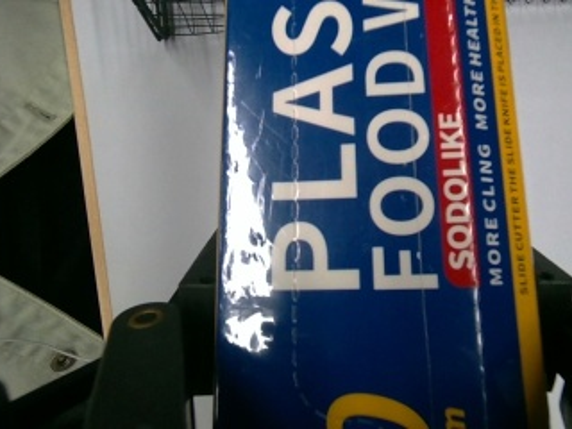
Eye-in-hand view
How far off is pixel (499, 335) from the plastic wrap box at (372, 215) (centimeters)? Answer: 3.0 cm
How far off is pixel (426, 217) from pixel (86, 90) (centimeters)? Answer: 26.5 cm
How far off is pixel (115, 59) from pixel (283, 186) (centimeters)? Answer: 24.3 cm
